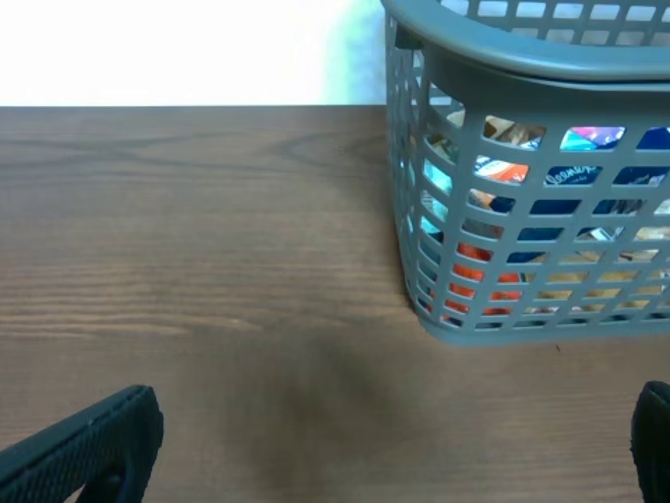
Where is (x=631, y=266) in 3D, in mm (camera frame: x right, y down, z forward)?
(194, 10, 279)

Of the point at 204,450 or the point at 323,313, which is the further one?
the point at 323,313

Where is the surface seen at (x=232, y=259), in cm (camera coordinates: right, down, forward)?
(-9.9, 0.8, 45.3)

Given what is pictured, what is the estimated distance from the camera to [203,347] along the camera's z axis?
39.0cm

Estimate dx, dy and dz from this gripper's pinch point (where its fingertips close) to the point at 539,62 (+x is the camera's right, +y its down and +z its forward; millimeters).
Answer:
(61, -97, 50)

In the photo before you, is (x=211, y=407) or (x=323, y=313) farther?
(x=323, y=313)

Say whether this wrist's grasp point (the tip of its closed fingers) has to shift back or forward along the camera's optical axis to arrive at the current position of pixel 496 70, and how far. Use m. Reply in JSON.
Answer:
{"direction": "forward", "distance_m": 0.058}

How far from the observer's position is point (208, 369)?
1.236 ft

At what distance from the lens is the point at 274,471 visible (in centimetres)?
32.5

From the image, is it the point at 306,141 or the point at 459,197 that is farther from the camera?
the point at 306,141

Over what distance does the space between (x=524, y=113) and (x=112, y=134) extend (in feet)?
1.777

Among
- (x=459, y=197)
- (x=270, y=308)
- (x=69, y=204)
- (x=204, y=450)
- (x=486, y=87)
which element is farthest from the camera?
(x=69, y=204)

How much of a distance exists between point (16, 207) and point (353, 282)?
0.365 m

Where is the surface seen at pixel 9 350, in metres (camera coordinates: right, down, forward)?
(-0.265, 0.081, 0.391)

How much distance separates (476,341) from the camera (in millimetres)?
383

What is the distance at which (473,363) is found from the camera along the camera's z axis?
1.234 ft

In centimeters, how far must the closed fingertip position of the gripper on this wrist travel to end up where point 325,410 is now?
27.3

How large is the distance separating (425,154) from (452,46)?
8.9 cm

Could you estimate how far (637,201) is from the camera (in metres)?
0.231

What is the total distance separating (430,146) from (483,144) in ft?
0.124

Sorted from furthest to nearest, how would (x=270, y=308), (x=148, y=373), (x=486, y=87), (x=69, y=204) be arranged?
1. (x=69, y=204)
2. (x=270, y=308)
3. (x=148, y=373)
4. (x=486, y=87)

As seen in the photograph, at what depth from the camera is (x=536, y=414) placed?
1.136 feet

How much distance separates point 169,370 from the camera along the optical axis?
14.82 inches

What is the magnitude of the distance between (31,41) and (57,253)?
285mm

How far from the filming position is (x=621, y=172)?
0.696ft

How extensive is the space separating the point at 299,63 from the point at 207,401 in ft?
1.399

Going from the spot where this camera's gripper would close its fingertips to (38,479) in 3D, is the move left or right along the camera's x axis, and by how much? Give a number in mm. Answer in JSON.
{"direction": "left", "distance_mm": 51}
